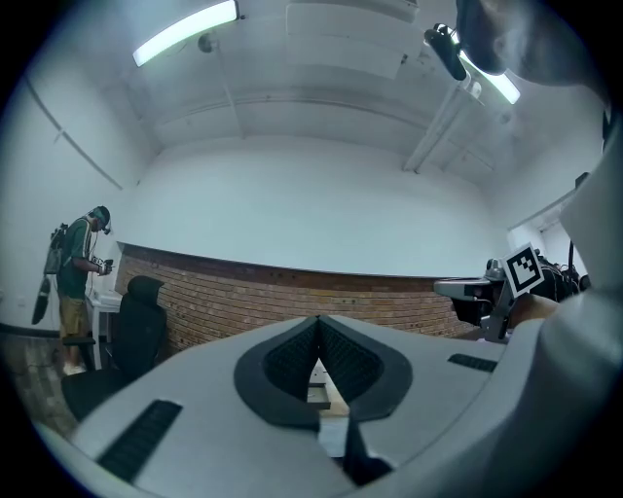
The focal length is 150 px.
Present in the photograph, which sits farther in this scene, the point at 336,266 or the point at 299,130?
the point at 299,130

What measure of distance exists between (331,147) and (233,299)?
202.1 centimetres

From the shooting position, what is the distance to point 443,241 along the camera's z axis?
4.402 ft

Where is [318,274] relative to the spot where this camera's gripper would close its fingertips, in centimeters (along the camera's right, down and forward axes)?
(5.0, 19.3, 116.5)

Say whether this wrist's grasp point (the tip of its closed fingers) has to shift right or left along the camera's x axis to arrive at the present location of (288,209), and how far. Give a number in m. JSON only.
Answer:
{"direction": "left", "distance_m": 0.223}

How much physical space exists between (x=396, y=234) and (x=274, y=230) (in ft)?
3.78

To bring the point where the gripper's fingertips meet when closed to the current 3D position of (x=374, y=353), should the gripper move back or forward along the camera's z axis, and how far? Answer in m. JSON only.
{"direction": "back", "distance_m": 0.052}

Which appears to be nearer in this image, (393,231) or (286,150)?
(393,231)

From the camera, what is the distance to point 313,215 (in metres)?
1.31

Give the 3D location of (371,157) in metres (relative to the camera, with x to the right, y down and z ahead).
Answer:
(0.766, -1.165, 1.657)

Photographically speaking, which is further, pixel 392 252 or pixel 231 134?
pixel 231 134

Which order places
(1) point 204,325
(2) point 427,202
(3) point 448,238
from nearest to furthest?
(1) point 204,325 < (3) point 448,238 < (2) point 427,202

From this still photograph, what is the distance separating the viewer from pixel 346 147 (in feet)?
5.49

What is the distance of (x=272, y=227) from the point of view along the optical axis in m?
1.25

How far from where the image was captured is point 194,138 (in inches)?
60.99

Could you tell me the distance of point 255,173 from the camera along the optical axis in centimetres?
142.8

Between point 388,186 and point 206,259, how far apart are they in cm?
208.9

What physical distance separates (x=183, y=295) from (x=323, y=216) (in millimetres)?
1545

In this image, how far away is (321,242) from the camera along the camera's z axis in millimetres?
1233

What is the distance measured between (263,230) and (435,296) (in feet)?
6.17

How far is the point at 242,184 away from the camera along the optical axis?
1374mm

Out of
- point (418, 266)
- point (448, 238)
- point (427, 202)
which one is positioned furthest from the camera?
point (427, 202)

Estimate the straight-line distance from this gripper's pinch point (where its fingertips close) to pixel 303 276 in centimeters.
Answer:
117.2

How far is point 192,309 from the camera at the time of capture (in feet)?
3.53

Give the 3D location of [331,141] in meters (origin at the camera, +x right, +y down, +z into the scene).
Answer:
(0.255, -1.396, 1.693)

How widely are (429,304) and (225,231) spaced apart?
2.14 meters

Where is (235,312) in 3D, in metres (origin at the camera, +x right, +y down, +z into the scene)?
(-0.659, 0.566, 1.113)
